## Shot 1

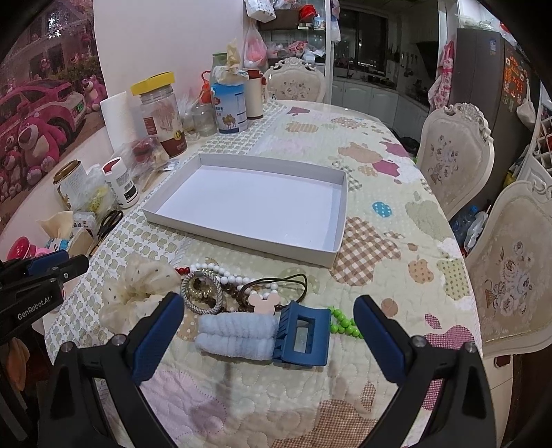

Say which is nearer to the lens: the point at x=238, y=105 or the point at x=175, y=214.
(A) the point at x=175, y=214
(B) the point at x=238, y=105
A
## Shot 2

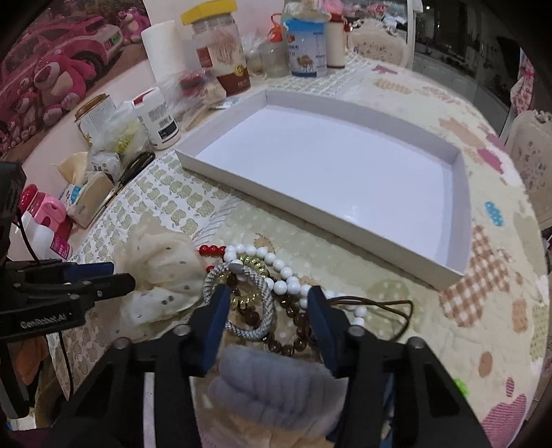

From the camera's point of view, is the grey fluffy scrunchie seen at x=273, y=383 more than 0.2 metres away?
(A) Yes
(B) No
B
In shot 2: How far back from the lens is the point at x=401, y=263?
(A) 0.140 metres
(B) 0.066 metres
A
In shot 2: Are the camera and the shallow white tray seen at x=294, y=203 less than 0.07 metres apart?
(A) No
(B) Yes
A
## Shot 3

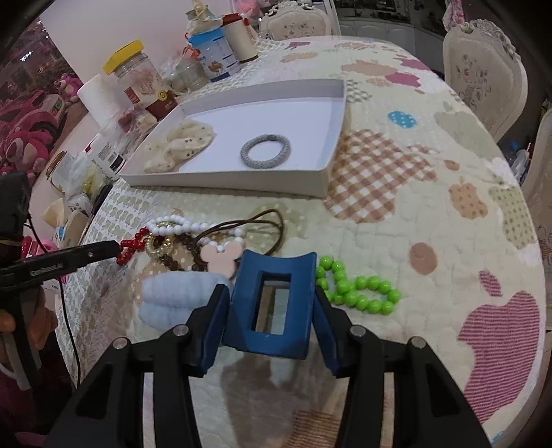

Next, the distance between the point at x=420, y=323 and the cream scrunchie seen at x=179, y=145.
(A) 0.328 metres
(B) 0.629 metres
A
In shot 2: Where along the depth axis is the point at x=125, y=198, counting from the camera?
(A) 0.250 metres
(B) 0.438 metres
A
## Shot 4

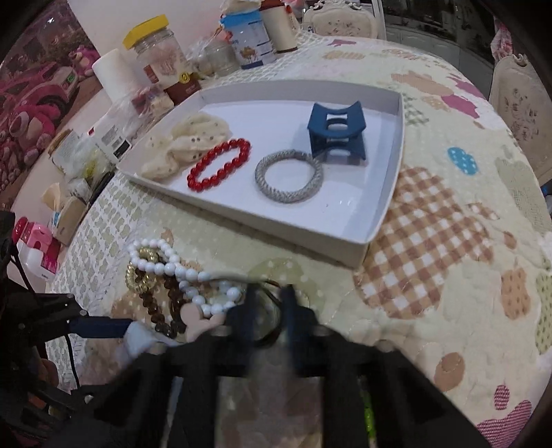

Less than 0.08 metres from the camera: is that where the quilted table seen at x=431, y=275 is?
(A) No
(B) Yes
A
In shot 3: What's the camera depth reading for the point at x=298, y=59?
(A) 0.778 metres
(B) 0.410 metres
B
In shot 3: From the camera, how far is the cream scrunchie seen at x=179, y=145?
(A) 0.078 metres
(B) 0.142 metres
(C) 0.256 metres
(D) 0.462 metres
C
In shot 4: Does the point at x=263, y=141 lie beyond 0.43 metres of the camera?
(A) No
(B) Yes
A
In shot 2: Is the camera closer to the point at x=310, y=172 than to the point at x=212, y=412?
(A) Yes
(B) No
B
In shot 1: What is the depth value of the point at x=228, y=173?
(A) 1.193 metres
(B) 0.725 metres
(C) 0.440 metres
C
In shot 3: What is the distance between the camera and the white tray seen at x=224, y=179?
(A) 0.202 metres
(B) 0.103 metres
A
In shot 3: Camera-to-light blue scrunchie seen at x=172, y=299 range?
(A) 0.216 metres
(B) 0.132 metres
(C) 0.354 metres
B
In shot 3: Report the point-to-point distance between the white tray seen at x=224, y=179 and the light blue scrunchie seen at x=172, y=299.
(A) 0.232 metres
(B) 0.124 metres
B
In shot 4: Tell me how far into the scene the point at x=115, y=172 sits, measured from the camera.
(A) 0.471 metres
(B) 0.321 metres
B
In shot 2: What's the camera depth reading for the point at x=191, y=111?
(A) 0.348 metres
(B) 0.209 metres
A
